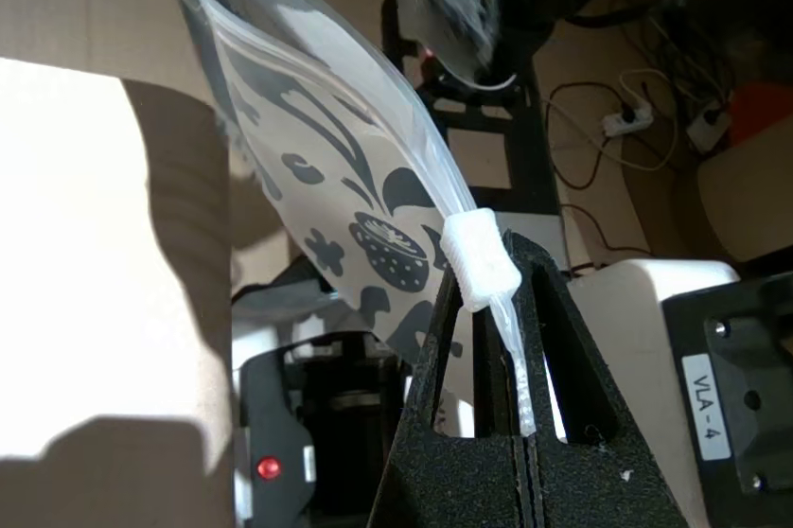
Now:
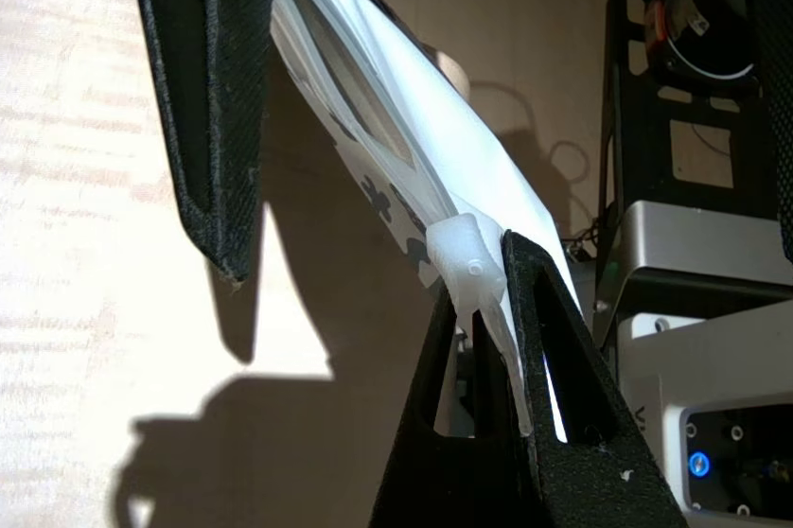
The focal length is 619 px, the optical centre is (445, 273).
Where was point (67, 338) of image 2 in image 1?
out of view
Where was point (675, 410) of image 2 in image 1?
[468, 398]
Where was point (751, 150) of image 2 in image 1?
[522, 152]
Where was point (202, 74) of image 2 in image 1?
moved
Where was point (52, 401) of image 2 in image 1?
out of view
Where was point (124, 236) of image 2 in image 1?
out of view
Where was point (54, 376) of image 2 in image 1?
out of view
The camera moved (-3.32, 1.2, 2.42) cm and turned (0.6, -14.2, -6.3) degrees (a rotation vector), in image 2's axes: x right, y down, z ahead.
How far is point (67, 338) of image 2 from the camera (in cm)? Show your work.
Same point in image 1: out of view, so can't triangulate
Estimated depth ≈ 19.6 cm
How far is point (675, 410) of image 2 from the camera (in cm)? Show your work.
Same point in image 1: (468, 398)
Lens distortion: small
Without the rotation = (468, 398) rotated by (-0.6, 14.2, 6.3) degrees = (611, 420)
Disparity in x = 611 - 675 = -64 px
Pixels from centre = 611 - 445 = 166 px
Depth = (focal length × move right - pixels from centre × move ahead) / disparity = (619 × (-3.32) - 166 × 2.42) / (-64) = (-2055.08 - 401.72) / (-64) = -2456.8 / (-64) = 38.4 cm
